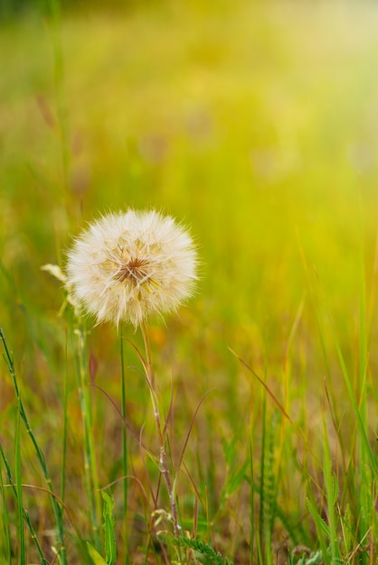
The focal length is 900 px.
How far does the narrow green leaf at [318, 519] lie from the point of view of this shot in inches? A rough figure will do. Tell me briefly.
About 19in.

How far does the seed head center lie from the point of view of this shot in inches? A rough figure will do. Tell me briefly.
About 20in.

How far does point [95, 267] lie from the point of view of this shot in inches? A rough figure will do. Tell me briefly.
About 21in.

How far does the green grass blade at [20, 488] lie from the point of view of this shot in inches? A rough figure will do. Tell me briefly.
About 20in.

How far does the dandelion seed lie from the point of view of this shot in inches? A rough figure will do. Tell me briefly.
About 20in.

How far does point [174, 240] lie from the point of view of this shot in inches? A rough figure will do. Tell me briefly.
About 21in.

